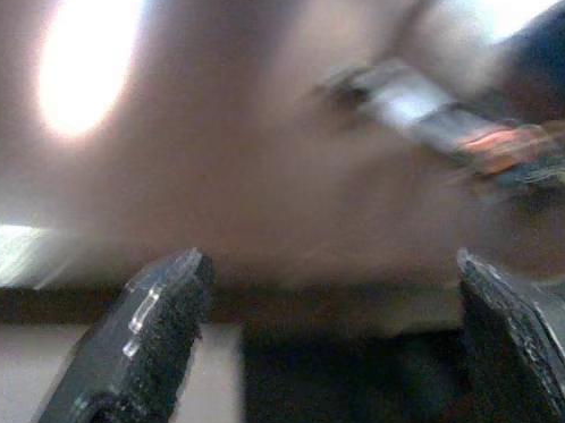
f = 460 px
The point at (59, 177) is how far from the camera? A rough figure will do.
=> 16 cm
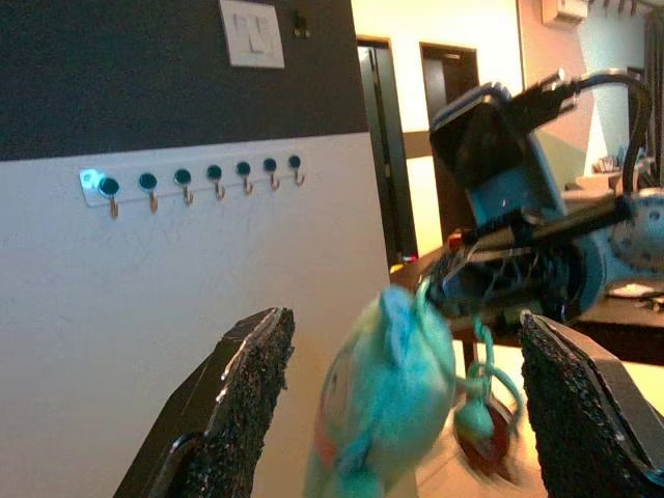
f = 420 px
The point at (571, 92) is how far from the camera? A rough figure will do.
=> 20 cm
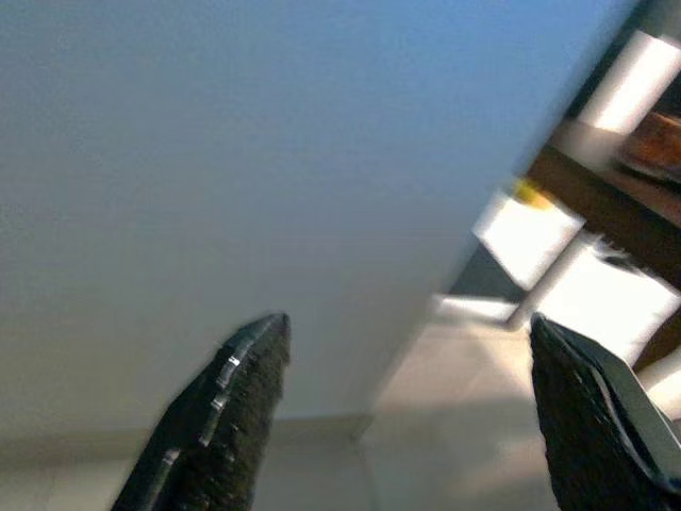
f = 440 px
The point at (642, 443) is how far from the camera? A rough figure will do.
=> 7 cm
